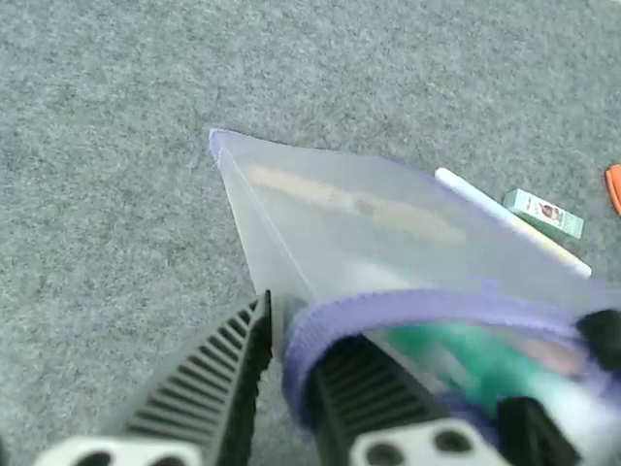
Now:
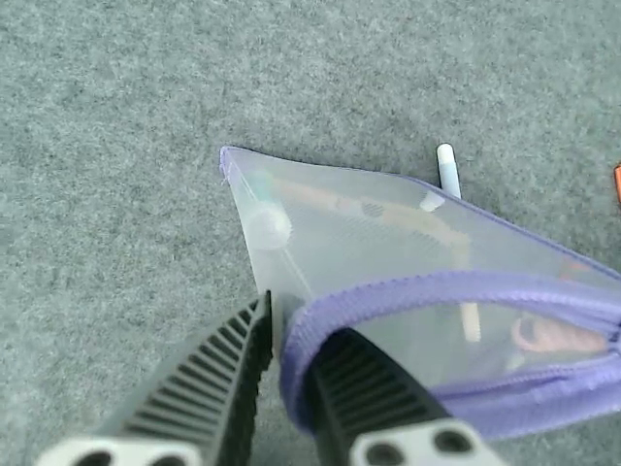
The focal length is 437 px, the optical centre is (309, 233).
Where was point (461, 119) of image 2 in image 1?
[452, 124]
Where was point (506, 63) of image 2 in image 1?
[492, 71]
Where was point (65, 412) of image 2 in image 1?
[49, 431]
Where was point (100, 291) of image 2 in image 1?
[89, 299]
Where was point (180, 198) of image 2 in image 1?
[174, 202]
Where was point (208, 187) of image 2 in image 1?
[202, 192]
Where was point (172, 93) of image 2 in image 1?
[165, 98]
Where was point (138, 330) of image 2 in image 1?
[129, 340]
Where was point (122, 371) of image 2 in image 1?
[112, 384]
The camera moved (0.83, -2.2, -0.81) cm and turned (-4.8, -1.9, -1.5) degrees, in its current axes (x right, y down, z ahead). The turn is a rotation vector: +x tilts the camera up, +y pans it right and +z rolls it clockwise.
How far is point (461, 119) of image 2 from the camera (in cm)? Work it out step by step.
In image 1: (452, 124)
Lens distortion: small
With the camera's turn undone = (452, 124) rotated by (4.8, 1.9, 1.5) degrees = (475, 87)
Parallax in y = 87 - 119 = -32 px
Pixels from centre = 87 - 233 = -146 px
Depth = (focal length * move down - pixels from centre * move ahead) / parallax = (437 * (-2.2) - (-146) * (-0.81)) / (-32) = (-961.4 - 118.26) / (-32) = -1079.66 / (-32) = 33.7 cm
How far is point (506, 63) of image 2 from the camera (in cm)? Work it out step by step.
In image 1: (492, 71)
Lens distortion: small
With the camera's turn undone = (492, 71) rotated by (4.8, 1.9, 1.5) degrees = (521, 30)
Parallax in y = 30 - 63 = -33 px
Pixels from centre = 30 - 233 = -203 px
Depth = (focal length * move down - pixels from centre * move ahead) / parallax = (437 * (-2.2) - (-203) * (-0.81)) / (-33) = (-961.4 - 164.43) / (-33) = -1125.83 / (-33) = 34.1 cm
